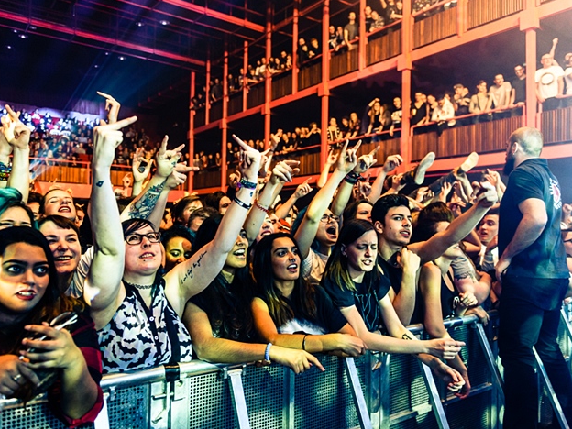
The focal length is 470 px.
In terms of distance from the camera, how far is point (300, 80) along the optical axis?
1616 centimetres

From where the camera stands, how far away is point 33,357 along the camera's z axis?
1.32 meters

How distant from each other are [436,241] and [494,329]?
0.97 metres

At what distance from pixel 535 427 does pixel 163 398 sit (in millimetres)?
2288

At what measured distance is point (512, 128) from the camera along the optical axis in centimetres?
1031

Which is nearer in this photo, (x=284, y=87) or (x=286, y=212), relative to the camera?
(x=286, y=212)

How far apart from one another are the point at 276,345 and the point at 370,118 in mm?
12420

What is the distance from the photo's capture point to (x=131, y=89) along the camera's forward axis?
24.0 meters

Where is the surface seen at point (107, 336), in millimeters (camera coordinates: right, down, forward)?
(-770, 528, 2016)

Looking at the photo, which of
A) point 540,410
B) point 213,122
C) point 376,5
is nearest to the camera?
point 540,410

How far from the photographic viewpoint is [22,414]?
1.57 metres

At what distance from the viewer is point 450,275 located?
3678mm

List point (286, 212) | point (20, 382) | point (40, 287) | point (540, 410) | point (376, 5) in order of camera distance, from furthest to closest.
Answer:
point (376, 5) → point (286, 212) → point (540, 410) → point (40, 287) → point (20, 382)

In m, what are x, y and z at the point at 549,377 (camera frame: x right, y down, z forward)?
(1.78, 1.10, 3.22)

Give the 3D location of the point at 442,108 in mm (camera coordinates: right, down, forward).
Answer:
(3888, -2636, 11824)

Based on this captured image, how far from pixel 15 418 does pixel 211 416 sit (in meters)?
0.79

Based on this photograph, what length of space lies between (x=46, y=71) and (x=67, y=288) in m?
22.9

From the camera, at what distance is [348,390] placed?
259 centimetres

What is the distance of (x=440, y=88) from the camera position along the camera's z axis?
43.6ft

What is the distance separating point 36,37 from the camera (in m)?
18.7

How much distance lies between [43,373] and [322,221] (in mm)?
2659

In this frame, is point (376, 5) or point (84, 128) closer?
point (376, 5)

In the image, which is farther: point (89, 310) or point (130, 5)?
point (130, 5)
